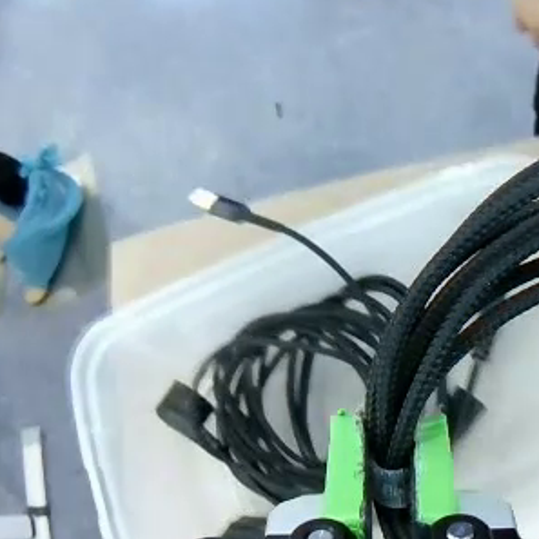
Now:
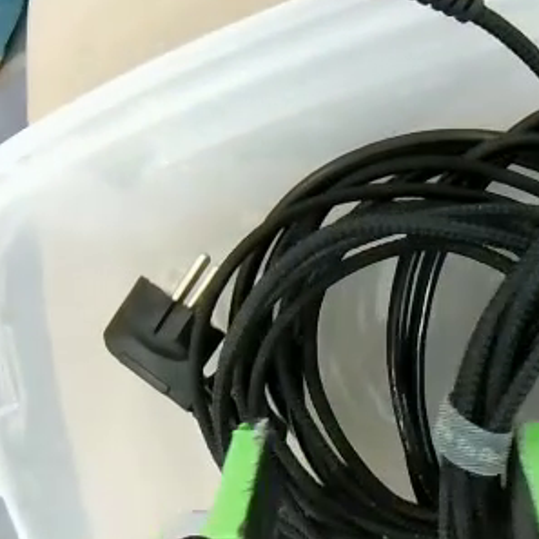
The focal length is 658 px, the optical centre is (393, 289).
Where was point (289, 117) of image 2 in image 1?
[240, 302]
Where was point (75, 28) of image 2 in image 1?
[140, 266]
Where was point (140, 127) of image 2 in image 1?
[181, 303]
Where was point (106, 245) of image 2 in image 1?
[160, 367]
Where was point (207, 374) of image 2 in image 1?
[206, 429]
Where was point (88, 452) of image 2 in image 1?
[143, 473]
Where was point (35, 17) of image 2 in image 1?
[116, 258]
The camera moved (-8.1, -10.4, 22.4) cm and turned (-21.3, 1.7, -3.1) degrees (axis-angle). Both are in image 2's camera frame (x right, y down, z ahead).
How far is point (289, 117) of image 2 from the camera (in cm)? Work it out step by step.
In image 1: (240, 302)
Lens distortion: too large to triangulate
Depth by eye: about 16.7 cm
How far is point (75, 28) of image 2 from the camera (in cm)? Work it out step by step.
In image 1: (140, 266)
Lens distortion: too large to triangulate
Depth by eye: about 25.4 cm
